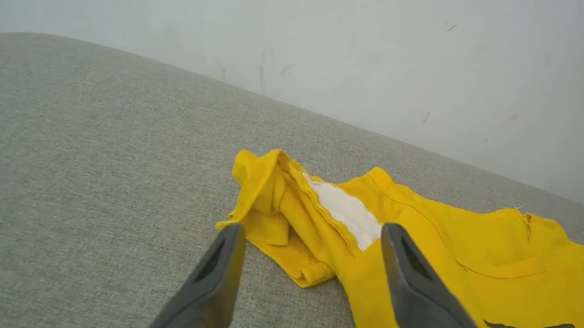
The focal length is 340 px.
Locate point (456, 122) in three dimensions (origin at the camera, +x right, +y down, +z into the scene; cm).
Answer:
(25.8, -6.6, 52.4)

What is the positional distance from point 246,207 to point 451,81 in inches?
16.86

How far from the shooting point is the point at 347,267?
0.567 feet

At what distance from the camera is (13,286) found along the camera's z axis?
0.155 meters

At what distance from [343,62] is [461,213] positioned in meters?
0.318

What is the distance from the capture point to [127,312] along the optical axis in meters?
0.155

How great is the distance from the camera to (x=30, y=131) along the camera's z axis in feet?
0.798

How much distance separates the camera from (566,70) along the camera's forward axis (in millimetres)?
450

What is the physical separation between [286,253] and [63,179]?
13.9 centimetres

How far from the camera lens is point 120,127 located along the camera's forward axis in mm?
269

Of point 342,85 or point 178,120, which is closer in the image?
point 178,120

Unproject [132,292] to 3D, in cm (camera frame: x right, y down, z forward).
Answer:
(-7.4, 6.0, 16.3)

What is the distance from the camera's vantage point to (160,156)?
0.818 feet

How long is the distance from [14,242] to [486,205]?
0.344 meters

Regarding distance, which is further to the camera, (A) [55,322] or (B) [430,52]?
(B) [430,52]

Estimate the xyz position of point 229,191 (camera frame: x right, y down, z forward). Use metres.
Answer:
(-0.042, 0.019, 0.234)

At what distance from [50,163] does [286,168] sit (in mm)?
147

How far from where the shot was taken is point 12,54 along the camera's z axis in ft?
1.132

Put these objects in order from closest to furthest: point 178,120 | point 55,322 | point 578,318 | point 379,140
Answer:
point 55,322, point 578,318, point 178,120, point 379,140

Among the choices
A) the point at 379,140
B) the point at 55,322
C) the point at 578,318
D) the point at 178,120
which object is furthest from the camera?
the point at 379,140

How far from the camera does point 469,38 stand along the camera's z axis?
458 millimetres

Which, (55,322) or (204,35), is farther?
(204,35)

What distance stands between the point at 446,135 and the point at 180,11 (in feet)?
1.452
